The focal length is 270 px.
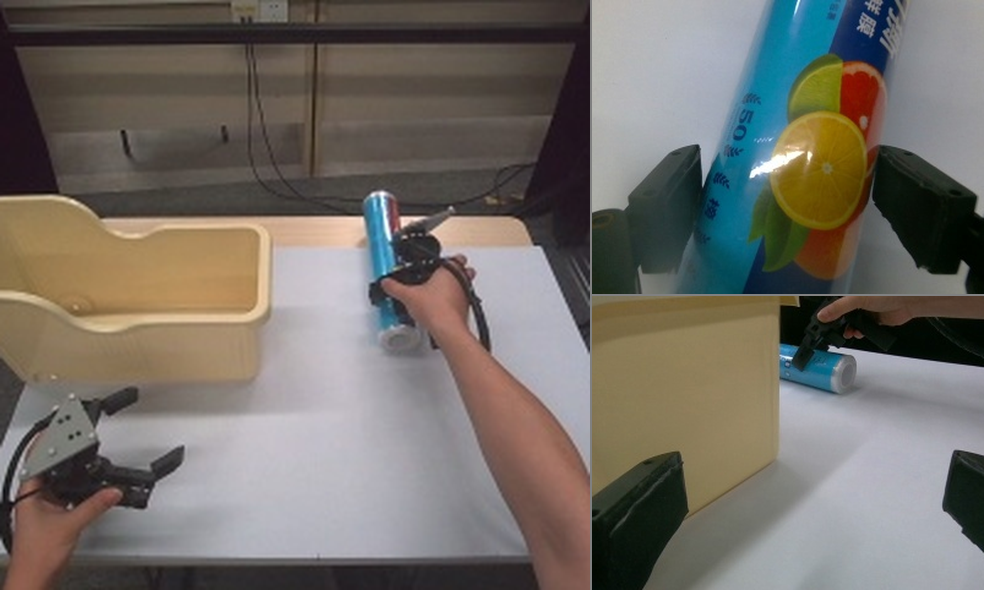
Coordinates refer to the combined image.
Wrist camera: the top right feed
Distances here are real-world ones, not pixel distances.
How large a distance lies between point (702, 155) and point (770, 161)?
0.256 feet

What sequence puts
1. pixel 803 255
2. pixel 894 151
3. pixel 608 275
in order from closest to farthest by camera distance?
1. pixel 608 275
2. pixel 803 255
3. pixel 894 151

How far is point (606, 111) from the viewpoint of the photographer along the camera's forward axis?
141 millimetres

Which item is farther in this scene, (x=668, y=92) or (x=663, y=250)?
(x=668, y=92)

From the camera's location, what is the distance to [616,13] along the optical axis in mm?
152

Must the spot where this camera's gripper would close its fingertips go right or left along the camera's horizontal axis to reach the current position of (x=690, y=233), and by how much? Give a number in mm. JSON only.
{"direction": "left", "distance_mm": 29}

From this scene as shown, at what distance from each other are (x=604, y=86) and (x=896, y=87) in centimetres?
16.0

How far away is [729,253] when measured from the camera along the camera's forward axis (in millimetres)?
66

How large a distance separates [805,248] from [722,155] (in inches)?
1.35

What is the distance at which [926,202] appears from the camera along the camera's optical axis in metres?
0.073

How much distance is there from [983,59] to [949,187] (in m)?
0.104

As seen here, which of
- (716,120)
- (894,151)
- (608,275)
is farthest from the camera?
(716,120)

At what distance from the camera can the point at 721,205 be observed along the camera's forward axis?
0.232ft

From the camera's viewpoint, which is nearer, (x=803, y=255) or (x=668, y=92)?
(x=803, y=255)

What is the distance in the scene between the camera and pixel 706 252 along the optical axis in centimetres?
7.0

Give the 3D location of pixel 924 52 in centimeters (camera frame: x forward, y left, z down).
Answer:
(14.2, -6.9, -4.9)

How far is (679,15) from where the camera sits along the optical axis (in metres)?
0.150

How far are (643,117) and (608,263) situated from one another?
0.110 meters

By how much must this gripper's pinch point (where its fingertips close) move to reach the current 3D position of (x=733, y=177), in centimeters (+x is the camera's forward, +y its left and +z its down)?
(-4.2, 1.4, 0.0)

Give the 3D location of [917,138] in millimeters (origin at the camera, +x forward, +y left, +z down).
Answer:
(134, -62, -4)

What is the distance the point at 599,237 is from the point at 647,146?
9.2 cm

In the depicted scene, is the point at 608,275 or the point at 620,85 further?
the point at 620,85

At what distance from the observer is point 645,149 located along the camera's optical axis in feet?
0.448

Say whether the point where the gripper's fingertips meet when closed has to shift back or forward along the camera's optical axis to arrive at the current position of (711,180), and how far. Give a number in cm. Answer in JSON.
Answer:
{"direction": "back", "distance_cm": 3.6}

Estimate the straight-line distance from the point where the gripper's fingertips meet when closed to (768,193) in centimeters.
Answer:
4.6

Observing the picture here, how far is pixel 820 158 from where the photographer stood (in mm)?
69

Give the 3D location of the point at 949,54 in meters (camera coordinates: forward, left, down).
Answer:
(0.141, -0.081, -0.047)
